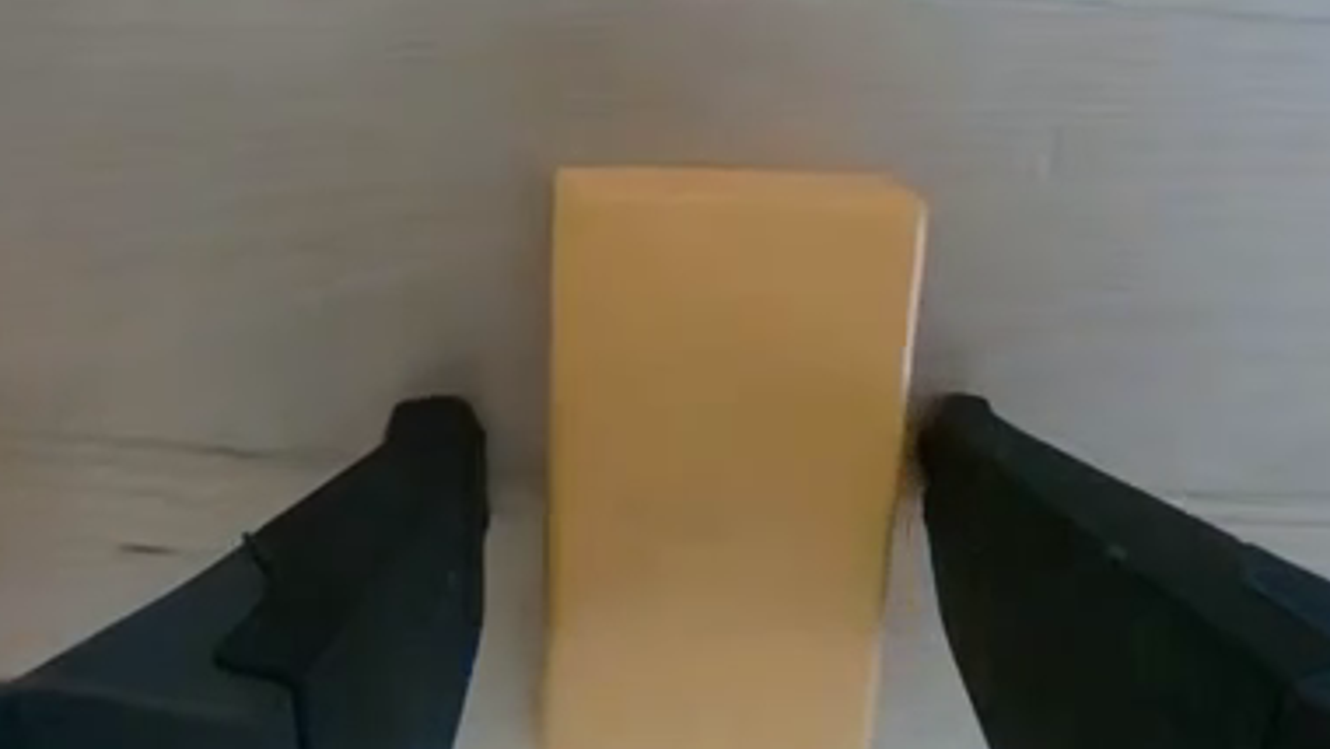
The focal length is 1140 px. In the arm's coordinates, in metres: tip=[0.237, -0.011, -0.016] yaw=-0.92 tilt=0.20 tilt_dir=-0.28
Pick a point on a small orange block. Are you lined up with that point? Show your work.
Small orange block: at (729, 491)
Where the gripper would land: (685, 459)
Gap right in the picture ≈ -0.001 m
Gap up in the picture ≈ 0.004 m
Picture right, in the arm's axes = (cos(yaw), sin(yaw)) = (cos(-0.92), sin(-0.92)) = (0.606, -0.796)
Picture up, in the arm's axes = (-sin(yaw), cos(yaw)) = (0.796, 0.606)
Move = gap right * picture right + gap up * picture up = -0.001 * (0.606, -0.796) + 0.004 * (0.796, 0.606) = (0.003, 0.003) m
Target = tip + move = (0.237, -0.011) + (0.003, 0.003) = (0.240, -0.008) m
Distance to move = sqrt(0.003^2 + 0.003^2) = 0.004 m
Lined up (within 0.02 m)? 0.004 < 0.02, so yes
